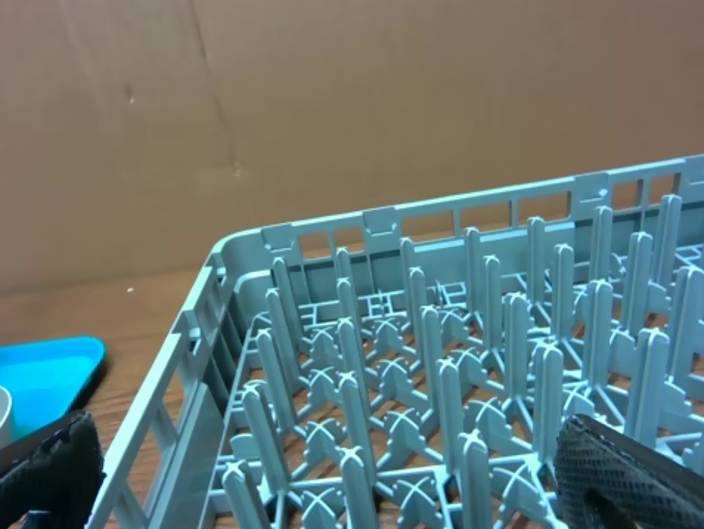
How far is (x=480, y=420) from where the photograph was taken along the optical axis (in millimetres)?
311

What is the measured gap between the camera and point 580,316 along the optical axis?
0.404 m

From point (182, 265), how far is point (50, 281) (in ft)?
0.660

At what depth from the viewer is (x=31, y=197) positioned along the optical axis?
60.7 centimetres

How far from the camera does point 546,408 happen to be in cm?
27.1

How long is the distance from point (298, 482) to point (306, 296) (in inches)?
8.23

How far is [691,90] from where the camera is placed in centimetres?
56.7

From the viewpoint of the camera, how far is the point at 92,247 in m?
0.641

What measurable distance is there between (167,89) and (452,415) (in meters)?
0.487

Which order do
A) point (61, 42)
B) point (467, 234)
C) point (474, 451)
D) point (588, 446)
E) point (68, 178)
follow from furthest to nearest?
point (68, 178) > point (61, 42) > point (467, 234) > point (474, 451) > point (588, 446)

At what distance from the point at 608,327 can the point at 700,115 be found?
0.413 metres

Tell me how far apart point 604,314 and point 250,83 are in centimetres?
43.6

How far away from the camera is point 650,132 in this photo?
586mm

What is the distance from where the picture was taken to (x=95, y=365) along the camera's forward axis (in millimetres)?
448

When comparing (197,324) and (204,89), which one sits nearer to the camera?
(197,324)

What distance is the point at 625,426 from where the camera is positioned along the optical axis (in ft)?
0.935

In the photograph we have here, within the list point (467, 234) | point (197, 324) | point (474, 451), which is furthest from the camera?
point (467, 234)

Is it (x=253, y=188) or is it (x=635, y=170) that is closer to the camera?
(x=635, y=170)

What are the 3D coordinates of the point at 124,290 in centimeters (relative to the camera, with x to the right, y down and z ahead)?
(-30.6, 3.5, 62.6)

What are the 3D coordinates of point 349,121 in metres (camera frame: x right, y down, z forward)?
(-0.004, -0.170, 0.570)

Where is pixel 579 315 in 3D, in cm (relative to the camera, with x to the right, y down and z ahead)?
(18.6, 4.2, 40.3)

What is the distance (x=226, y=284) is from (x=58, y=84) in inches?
13.79

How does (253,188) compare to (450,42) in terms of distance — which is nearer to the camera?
(450,42)
